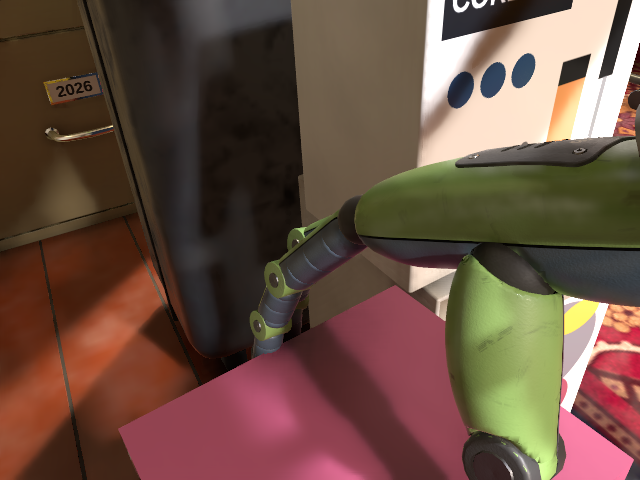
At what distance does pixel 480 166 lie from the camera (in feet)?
0.470

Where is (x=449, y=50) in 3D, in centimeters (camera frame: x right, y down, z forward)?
(6.4, -9.3, 26.1)

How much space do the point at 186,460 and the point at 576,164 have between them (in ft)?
0.559

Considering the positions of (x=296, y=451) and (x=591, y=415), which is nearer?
(x=296, y=451)

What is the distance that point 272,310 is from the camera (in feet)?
0.759

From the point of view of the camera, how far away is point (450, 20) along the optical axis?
0.830ft

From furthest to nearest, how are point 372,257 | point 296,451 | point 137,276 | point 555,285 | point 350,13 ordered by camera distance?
point 137,276
point 372,257
point 350,13
point 296,451
point 555,285

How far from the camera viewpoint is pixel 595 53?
329mm

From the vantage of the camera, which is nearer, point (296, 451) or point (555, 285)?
point (555, 285)

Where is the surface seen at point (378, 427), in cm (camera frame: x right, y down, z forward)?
(2.3, 7.4, 21.1)

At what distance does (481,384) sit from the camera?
0.440 feet

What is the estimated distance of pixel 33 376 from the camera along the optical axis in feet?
2.281

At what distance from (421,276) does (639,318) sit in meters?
0.543

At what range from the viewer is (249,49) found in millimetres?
456

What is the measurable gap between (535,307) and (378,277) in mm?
274

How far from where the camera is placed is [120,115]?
0.525 m

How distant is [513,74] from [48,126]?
80.6 centimetres

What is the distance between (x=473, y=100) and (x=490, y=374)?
0.639ft

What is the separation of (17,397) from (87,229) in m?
0.385

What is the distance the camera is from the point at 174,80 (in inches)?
17.27

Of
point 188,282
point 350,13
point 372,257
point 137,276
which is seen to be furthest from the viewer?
point 137,276

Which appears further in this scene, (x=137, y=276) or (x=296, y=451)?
(x=137, y=276)

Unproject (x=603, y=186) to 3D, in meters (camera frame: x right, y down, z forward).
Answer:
(0.061, -0.012, 0.115)
